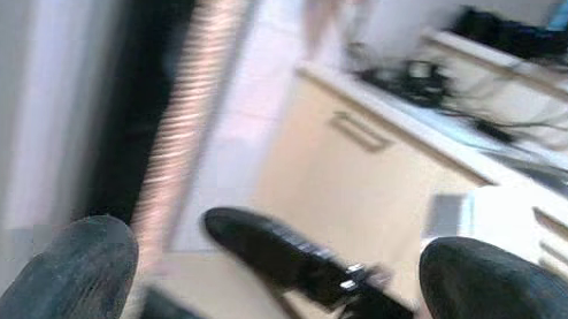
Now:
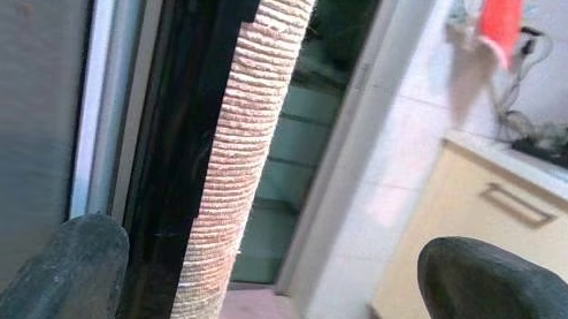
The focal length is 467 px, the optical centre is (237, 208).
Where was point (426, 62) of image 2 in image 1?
out of view
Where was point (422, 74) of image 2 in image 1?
[277, 1]
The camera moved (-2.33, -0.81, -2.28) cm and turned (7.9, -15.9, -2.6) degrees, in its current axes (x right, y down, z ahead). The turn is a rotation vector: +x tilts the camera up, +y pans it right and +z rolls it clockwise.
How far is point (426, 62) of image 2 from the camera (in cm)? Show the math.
In image 1: out of view, so can't triangulate
Depth by eye ≈ 112.1 cm
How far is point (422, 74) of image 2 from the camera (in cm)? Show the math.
In image 1: (277, 1)
Lens distortion: small
Without the rotation = (277, 1) rotated by (-7.9, 15.9, 2.6) degrees = (417, 69)
Disparity in x = 417 − 422 = -5 px, too small to triangulate
Depth by eye ≈ 113.4 cm
